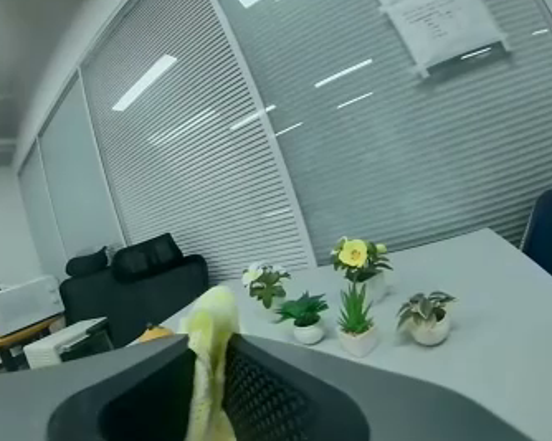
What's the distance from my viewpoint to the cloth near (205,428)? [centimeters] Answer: about 9.1 centimeters
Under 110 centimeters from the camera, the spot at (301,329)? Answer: yes
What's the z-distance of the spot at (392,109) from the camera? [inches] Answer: about 30.4 inches
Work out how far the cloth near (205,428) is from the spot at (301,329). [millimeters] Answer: about 400 millimeters
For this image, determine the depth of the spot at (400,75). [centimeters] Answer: about 73.6 centimeters
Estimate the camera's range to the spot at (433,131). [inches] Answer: about 29.3 inches
